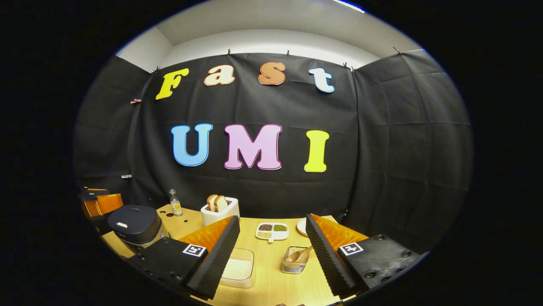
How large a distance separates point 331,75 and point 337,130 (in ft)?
2.031

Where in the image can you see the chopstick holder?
[291, 268]

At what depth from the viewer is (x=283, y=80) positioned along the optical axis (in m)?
0.867

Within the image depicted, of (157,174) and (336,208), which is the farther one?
(336,208)

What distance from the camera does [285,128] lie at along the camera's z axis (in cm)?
85.1

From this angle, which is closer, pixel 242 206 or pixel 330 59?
pixel 242 206

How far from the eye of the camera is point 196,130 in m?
0.778

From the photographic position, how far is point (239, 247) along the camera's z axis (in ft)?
1.400

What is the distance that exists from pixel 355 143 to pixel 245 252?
105.8 centimetres

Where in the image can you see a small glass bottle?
(174,202)

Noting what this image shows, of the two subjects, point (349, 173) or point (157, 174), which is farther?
point (349, 173)

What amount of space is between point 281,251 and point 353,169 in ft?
2.709

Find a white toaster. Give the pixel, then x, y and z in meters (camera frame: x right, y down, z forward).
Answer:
(220, 211), at (-0.226, 0.273, 0.514)

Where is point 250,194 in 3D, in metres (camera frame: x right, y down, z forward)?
(-0.135, 0.275, 0.811)

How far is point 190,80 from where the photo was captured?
75.1 cm

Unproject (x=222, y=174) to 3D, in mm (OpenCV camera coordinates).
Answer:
(-308, 128, 798)

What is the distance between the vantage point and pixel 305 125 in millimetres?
868

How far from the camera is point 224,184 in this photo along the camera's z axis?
796mm

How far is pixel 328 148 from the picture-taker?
88.3cm

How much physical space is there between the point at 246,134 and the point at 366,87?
44.78 inches
